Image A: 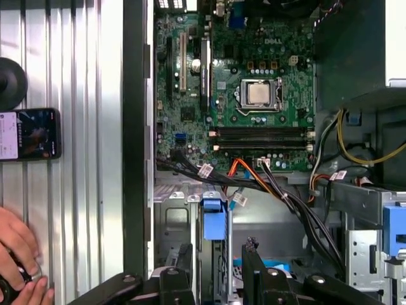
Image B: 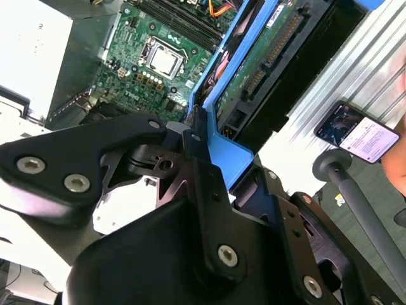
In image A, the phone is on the left.
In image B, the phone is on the right.
